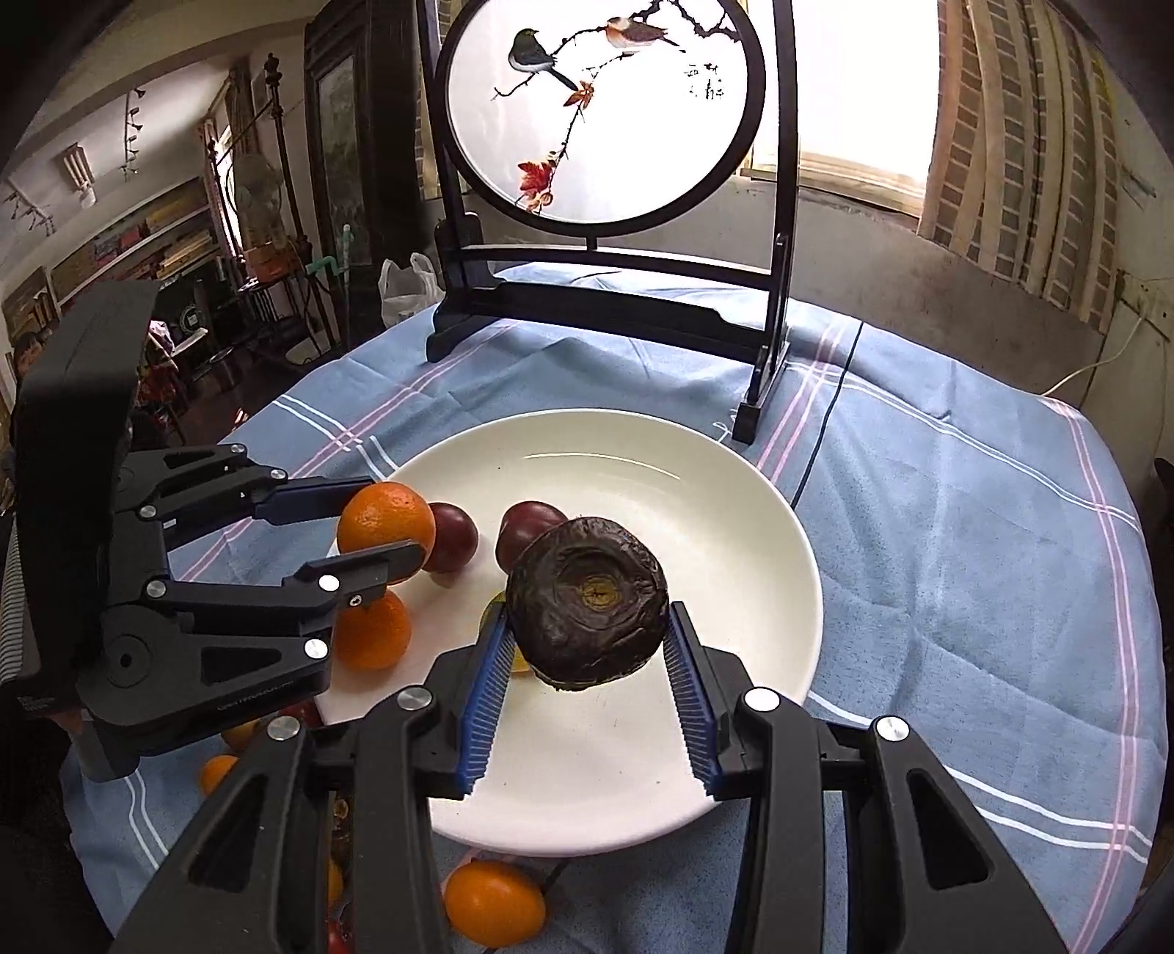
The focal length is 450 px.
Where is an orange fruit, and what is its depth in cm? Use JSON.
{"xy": [373, 634], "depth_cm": 18.3}
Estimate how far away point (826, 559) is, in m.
0.240
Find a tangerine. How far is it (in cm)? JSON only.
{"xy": [389, 511], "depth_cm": 17.1}
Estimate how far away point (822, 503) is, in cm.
27.0
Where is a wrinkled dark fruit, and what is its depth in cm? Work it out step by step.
Location: (585, 591)
Edge pixels: (561, 525), (613, 679)
Span in pixels = √((613 − 561)² + (679 − 525)²) = 163 px
True span ≈ 4.2 cm
Depth = focal length × true span / span in pixels = 450 × 4.2 / 163 = 11.6 cm
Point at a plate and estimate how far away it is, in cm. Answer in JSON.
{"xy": [588, 773], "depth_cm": 16.2}
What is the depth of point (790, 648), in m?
0.176
